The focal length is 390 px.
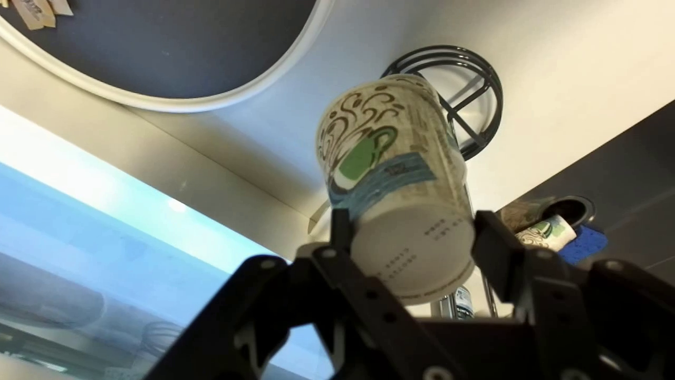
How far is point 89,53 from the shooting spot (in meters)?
0.470

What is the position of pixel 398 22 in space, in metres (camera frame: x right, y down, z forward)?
(0.065, -0.190, 0.437)

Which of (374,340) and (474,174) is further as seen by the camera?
(474,174)

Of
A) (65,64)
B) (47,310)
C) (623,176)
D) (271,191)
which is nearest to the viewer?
(65,64)

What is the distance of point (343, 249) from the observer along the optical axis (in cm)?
12.8

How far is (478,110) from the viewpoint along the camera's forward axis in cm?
49.4

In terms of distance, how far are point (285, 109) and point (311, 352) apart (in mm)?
551

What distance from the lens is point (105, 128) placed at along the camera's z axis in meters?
0.512

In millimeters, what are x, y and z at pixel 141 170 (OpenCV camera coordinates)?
(-265, -27, 515)

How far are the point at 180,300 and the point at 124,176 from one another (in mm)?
298

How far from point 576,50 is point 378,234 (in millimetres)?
420

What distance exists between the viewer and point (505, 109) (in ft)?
1.624

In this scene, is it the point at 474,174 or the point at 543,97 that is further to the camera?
the point at 474,174

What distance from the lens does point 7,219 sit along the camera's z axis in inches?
23.74

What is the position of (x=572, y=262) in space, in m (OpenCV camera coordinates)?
(0.536, 0.164, 0.896)

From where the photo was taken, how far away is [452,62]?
444mm

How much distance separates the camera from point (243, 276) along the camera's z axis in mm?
110

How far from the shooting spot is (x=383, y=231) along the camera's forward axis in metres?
0.154

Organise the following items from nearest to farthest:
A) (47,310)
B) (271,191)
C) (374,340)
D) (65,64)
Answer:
(374,340), (65,64), (271,191), (47,310)

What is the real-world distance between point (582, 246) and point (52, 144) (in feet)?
3.240

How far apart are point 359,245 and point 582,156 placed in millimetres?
497

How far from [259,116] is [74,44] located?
0.230 m

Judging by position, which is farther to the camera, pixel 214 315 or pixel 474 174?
pixel 474 174
